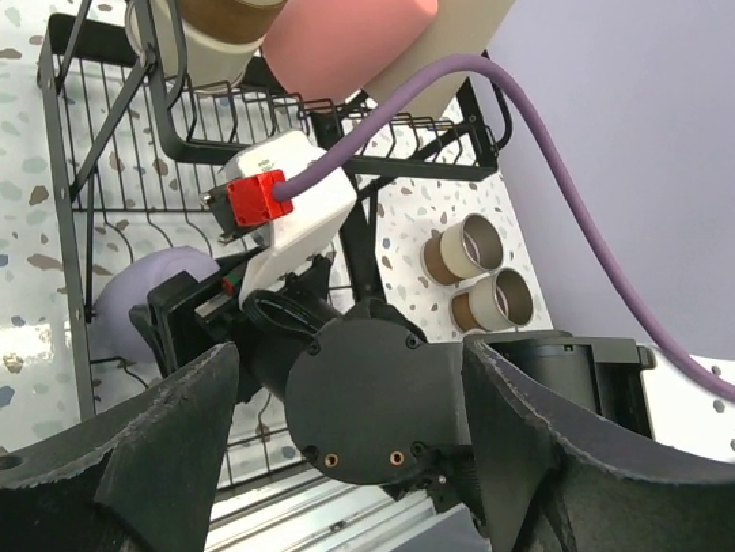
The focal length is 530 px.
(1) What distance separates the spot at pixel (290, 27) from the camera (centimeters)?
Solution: About 34.2 centimeters from the camera.
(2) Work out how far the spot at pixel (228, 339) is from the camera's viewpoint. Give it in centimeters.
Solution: Around 25.6 centimeters.
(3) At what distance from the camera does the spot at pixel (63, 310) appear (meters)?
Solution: Roughly 0.432 meters.
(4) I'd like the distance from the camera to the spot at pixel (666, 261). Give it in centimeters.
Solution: The spot at pixel (666, 261) sits about 74.2 centimeters away.
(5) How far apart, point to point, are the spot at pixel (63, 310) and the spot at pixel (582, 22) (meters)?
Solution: Just about 0.809 meters.
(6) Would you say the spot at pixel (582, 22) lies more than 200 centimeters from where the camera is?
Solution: No
